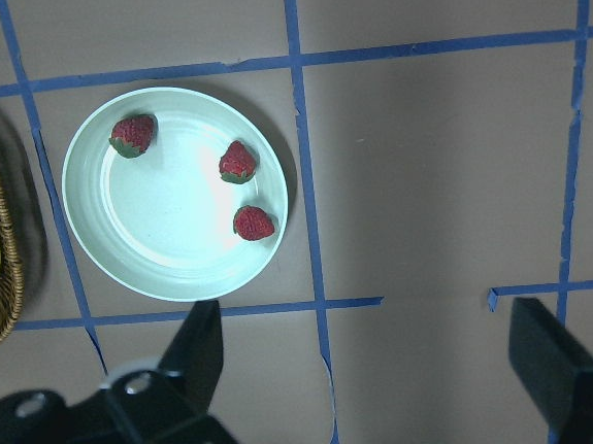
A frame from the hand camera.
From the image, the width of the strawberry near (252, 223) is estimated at 3.4 centimeters.
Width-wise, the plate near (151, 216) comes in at 19.6 centimeters.
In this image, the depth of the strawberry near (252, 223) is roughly 41.9 centimeters.
